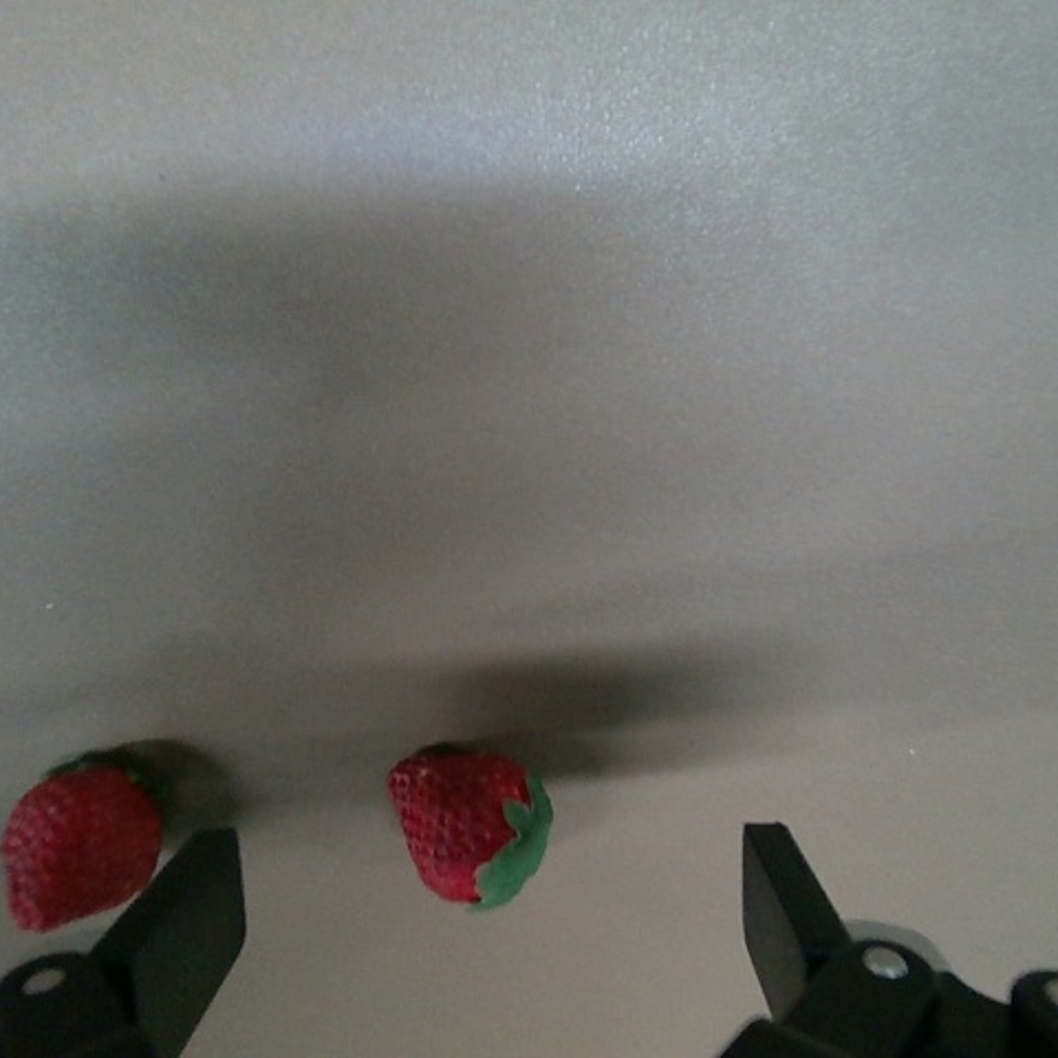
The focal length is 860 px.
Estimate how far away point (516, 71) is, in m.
0.15
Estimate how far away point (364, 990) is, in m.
0.22
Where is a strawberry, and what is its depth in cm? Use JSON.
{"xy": [472, 814], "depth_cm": 17.8}
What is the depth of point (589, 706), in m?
0.19
